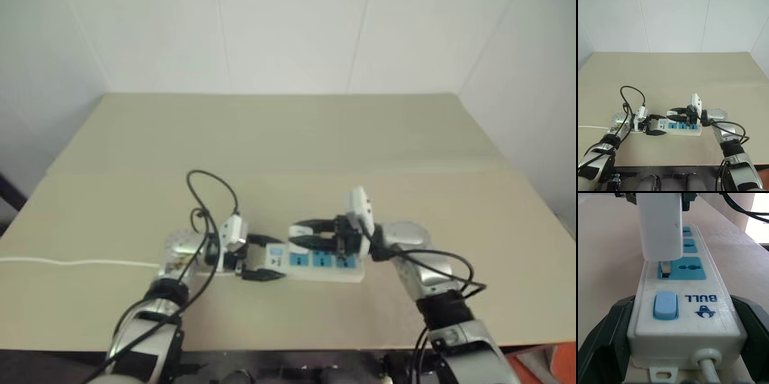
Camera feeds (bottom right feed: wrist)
Prompt: Depth to the charger at pixel [660, 227], please. Use mm. Roughly is fine. Write numbers in words.
Response: seventy-eight millimetres

Prompt: Give the depth of the spot at pixel [667, 273] relative to the camera. Use mm. Roughly is fine. Write numbers in words.
Response: one hundred eight millimetres

Prompt: From where the camera stands, is the spot at pixel [697, 230] or the metal prong at pixel [665, 268] closer?
Response: the metal prong at pixel [665, 268]

Prompt: In terms of distance to the camera, which is greater: the spot at pixel [732, 274] or the spot at pixel [651, 231]?
Response: the spot at pixel [732, 274]

Prompt: Please tell me the depth of the spot at pixel [668, 246] as seen from the camera. Use mm. Roughly is fine. Write numbers in words.
Response: eighty-seven millimetres

Prompt: Tell me the distance from the viewpoint to the spot at pixel [676, 218]. Use mm. Roughly is fine. Write numbers in words.
Response: seventy-seven millimetres

Prompt: Is the spot at pixel [624, 342] less than 100 millimetres out from the lens? True or false?
Response: true

